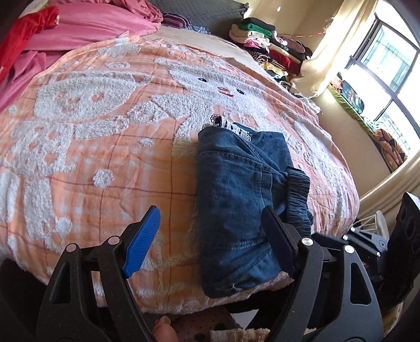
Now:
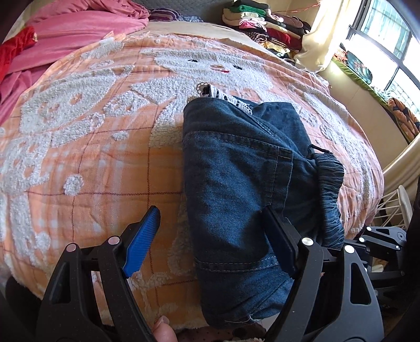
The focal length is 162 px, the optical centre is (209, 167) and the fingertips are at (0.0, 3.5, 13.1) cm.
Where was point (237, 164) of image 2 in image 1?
[235, 174]
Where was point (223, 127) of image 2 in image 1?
[226, 149]
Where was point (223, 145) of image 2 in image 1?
[225, 161]
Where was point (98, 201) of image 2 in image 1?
[128, 194]
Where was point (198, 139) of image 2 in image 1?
[208, 156]
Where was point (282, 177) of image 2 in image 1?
[266, 182]
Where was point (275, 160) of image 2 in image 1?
[260, 171]
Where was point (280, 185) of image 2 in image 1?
[266, 188]
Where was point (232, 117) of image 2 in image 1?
[234, 143]
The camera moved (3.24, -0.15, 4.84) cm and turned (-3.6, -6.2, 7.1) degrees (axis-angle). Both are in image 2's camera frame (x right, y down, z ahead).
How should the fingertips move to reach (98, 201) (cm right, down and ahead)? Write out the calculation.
In image 1: (128, 194)
Lens distortion: too large to triangulate
Estimated depth ≈ 11.5 cm
Right of the camera ≈ -9.7 cm
Down from the camera ≈ 2.9 cm
From the fingertips = (right, down, depth) - fingertips = (-9.7, 2.9, 11.5) - (0.0, 3.5, 13.1) = (-9.7, -0.6, -1.6) cm
Would the fingertips close on that exact spot? no
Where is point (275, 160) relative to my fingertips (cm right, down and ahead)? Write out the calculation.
In image 1: (260, 171)
Lens distortion: small
Corrected for the turn = (260, 171) rotated by (3.6, 6.2, -7.1) degrees = (280, 153)
Shift in y = 153 - 160 = -7 px, too small to triangulate
Estimated depth ≈ 11.9 cm
Right of the camera ≈ 5.1 cm
Down from the camera ≈ -0.6 cm
From the fingertips = (right, down, depth) - fingertips = (5.1, -0.6, 11.9) - (0.0, 3.5, 13.1) = (5.1, -4.1, -1.2) cm
Would the fingertips close on that exact spot? no
